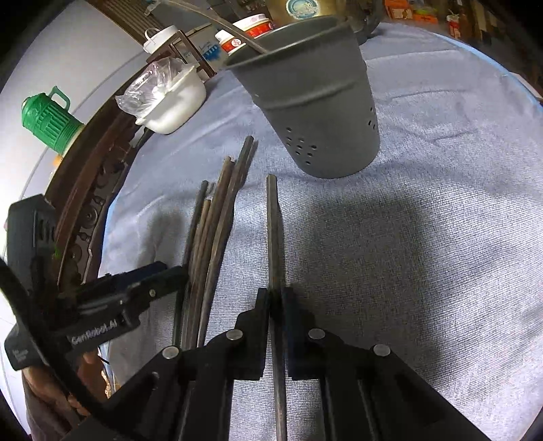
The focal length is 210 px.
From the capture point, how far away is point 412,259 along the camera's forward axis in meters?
0.099

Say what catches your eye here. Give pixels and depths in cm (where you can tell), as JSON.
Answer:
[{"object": "grey holder", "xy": [316, 101], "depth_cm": 8.5}, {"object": "green jug", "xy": [48, 118]}]

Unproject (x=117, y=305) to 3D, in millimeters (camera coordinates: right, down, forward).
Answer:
(-91, 39, 91)

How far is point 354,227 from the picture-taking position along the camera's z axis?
123 millimetres

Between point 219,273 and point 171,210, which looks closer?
point 219,273

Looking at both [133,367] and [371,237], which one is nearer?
[371,237]

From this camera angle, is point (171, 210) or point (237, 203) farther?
point (171, 210)

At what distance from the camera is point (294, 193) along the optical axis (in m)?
0.153

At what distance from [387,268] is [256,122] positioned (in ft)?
0.692

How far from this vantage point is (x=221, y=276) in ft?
0.517

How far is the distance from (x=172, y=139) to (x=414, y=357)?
0.476 metres

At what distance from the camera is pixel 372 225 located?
0.117 metres

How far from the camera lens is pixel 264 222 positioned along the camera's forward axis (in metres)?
0.156

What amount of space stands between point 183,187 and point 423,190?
249 mm

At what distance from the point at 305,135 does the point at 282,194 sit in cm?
5.6

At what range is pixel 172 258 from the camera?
19.7 centimetres

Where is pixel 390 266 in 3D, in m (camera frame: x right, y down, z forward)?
(0.065, 0.015, 0.104)

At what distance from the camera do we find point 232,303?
0.474 feet
